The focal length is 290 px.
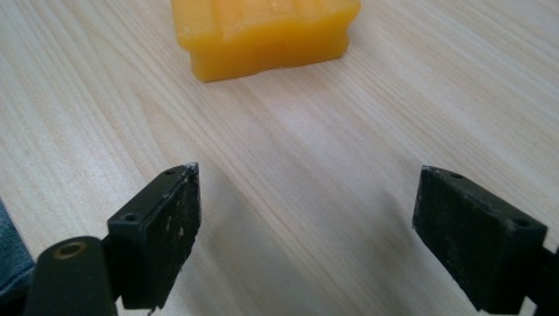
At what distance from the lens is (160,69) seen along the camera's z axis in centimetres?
13.6

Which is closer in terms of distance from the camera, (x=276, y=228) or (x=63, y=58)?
(x=276, y=228)

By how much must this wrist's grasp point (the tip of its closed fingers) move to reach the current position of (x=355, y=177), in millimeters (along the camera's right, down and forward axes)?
(22, 1, 5)

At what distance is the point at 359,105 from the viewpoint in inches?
5.01

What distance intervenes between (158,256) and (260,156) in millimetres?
63

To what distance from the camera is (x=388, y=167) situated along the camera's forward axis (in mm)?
118

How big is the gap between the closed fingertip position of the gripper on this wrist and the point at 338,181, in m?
0.016

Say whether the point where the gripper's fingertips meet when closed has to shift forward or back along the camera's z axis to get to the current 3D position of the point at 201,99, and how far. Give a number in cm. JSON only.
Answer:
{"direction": "forward", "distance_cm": 1.8}

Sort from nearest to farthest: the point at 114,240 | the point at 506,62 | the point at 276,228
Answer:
the point at 114,240 < the point at 276,228 < the point at 506,62

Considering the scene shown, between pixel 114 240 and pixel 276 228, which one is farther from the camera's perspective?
pixel 276 228

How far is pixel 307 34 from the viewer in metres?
0.113

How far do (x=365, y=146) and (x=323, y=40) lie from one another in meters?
0.048

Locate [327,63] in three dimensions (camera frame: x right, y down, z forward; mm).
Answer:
(23, -44, 134)

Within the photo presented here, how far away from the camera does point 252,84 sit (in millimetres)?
132

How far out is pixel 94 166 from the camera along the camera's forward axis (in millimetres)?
121

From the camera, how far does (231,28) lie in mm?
106

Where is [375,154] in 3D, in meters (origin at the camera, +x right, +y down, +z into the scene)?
(0.040, -0.001, 0.120)

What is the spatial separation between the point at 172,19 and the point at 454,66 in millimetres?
140

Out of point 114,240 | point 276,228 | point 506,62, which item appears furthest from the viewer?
point 506,62

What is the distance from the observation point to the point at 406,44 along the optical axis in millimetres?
139

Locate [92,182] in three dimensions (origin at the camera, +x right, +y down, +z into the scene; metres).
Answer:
(-0.077, 0.010, 0.119)

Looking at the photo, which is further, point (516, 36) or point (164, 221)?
point (516, 36)

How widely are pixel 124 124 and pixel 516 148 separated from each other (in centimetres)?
16.9

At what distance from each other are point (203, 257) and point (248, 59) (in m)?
0.082

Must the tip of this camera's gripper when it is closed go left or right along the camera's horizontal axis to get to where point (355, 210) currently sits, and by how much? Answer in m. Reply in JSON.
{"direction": "right", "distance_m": 0.021}

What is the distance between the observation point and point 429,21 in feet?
0.467
